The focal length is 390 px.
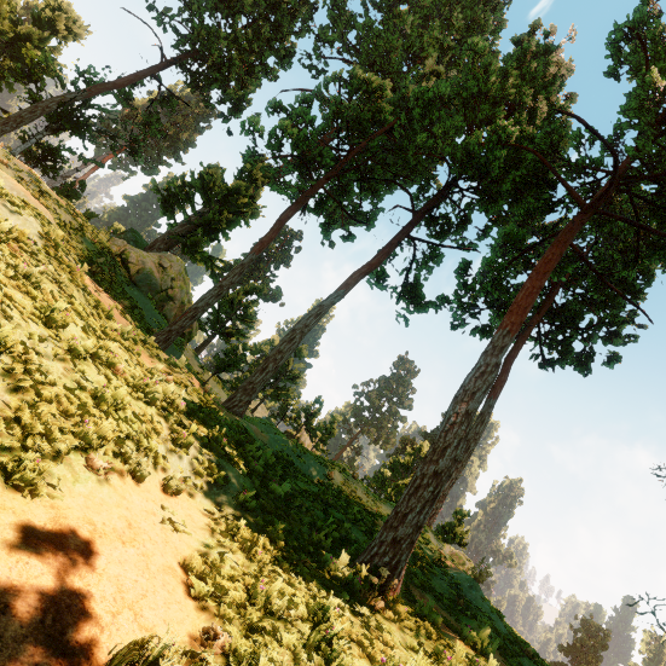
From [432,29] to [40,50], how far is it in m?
35.4

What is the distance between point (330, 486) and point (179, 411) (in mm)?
8719

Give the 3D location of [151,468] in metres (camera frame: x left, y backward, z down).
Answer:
(3.36, -7.45, 2.51)

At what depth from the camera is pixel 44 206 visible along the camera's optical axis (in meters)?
15.0

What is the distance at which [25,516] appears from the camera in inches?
169

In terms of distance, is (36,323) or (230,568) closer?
(230,568)

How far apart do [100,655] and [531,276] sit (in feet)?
44.1

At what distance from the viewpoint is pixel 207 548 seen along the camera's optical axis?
6.17m

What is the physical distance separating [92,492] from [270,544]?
370 cm

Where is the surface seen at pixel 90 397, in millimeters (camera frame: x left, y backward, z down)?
(4247, -7001, 1109)

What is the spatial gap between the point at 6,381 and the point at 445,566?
14878 mm

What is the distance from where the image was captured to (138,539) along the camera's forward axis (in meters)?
5.39

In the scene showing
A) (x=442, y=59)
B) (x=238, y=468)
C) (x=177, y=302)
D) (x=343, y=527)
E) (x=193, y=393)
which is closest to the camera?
(x=238, y=468)

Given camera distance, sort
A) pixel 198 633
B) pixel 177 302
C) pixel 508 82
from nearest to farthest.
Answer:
pixel 198 633, pixel 508 82, pixel 177 302

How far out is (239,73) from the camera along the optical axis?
3065 cm

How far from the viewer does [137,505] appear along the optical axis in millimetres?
6142

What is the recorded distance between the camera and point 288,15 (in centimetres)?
3131

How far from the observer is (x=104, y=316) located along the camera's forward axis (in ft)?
36.7

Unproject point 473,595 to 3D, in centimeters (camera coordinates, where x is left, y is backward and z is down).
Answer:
(-467, -1297, 866)

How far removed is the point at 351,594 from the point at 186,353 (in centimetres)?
2366

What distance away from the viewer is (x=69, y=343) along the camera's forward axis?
7442mm

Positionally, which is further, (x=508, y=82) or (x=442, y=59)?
(x=442, y=59)

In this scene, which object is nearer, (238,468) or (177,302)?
(238,468)
